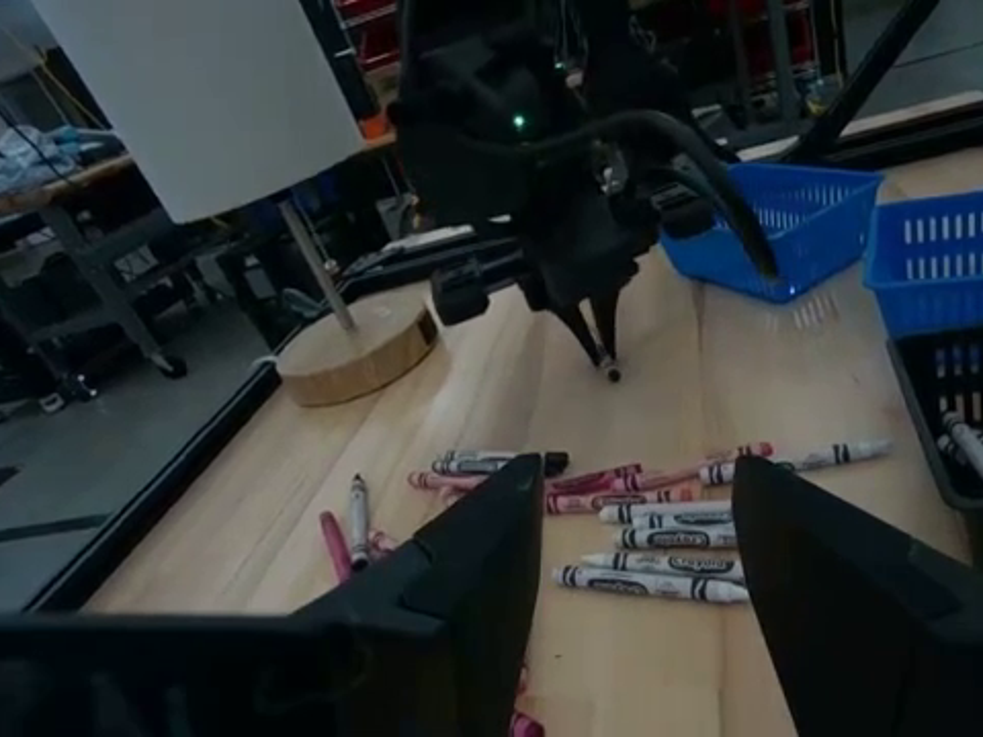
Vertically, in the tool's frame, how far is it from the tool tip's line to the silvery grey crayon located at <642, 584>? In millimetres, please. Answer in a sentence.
In the gripper's frame, the silvery grey crayon located at <642, 584> sits relative to its pointing line, up or down, at 128 mm down.

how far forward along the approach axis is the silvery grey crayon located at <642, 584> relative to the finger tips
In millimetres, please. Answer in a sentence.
To be level with the silvery grey crayon located at <642, 584>, the gripper must still advance 142 mm.

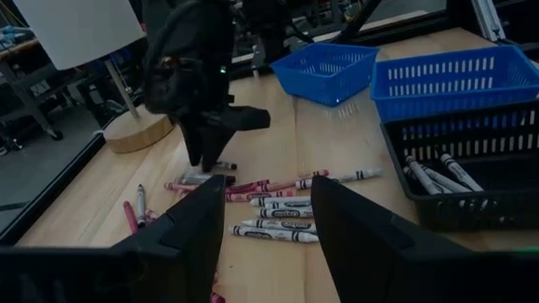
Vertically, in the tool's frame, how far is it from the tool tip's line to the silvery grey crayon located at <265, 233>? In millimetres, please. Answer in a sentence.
In the gripper's frame, the silvery grey crayon located at <265, 233> sits relative to its pointing line, up or down, at 129 mm down.

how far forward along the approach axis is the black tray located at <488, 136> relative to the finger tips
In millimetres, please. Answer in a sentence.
To be level with the black tray, the gripper must still advance 173 mm.

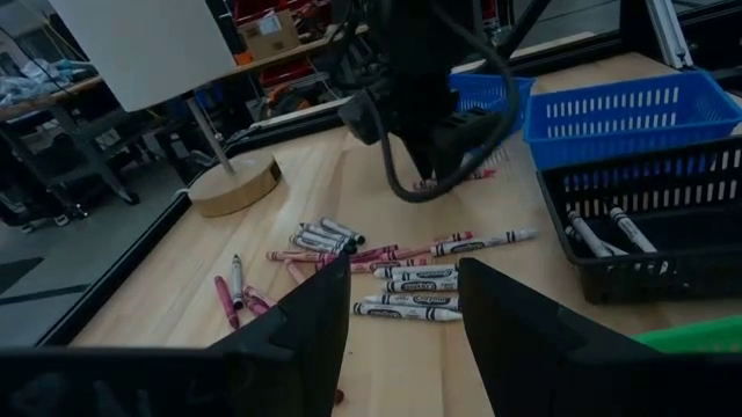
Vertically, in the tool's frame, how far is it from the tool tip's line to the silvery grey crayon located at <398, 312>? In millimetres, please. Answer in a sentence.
In the gripper's frame, the silvery grey crayon located at <398, 312> sits relative to its pointing line, up or down, at 114 mm down.

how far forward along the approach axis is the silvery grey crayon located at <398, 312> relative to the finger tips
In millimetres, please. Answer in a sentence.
To be level with the silvery grey crayon located at <398, 312>, the gripper must still advance 145 mm.

